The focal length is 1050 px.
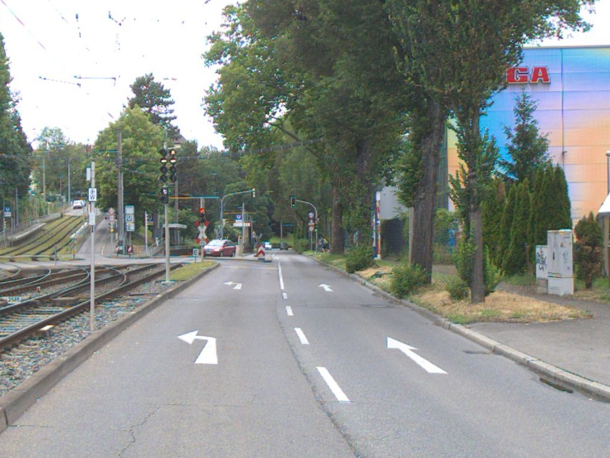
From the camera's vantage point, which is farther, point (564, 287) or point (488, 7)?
point (564, 287)

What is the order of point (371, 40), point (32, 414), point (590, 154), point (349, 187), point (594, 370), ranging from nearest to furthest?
point (32, 414), point (594, 370), point (371, 40), point (349, 187), point (590, 154)

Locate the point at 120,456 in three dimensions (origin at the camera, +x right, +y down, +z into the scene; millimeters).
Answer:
(-1328, 1557, 7445)

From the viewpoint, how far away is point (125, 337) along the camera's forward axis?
16.8m

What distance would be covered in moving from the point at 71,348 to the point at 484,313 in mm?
9269

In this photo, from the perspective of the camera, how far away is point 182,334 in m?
17.9

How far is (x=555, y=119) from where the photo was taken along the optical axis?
2618 inches

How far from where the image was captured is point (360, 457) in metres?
7.81

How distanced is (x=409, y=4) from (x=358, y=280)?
2078 centimetres

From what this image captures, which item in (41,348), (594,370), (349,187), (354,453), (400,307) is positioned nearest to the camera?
(354,453)

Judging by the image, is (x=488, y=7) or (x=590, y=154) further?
(x=590, y=154)

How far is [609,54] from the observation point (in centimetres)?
6605

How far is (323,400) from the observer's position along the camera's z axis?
1071cm

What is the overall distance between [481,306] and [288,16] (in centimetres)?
2488

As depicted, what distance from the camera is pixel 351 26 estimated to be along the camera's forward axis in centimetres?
2920

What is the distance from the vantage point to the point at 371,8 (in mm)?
28934

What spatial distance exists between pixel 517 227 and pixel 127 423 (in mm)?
28396

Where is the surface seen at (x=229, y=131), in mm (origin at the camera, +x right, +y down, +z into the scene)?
(-4833, -5970, 66985)

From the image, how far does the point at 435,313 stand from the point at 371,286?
13.1 m

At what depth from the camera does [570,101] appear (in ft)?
219

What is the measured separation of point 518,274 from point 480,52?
613 inches

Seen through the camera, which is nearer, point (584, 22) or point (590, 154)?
point (584, 22)

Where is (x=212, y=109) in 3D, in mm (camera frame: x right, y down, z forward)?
(-6093, -7449, 68504)
